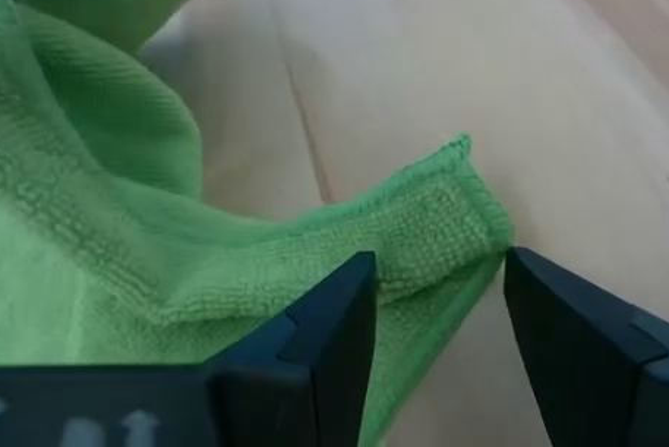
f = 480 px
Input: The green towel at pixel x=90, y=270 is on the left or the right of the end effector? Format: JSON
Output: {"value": "left"}
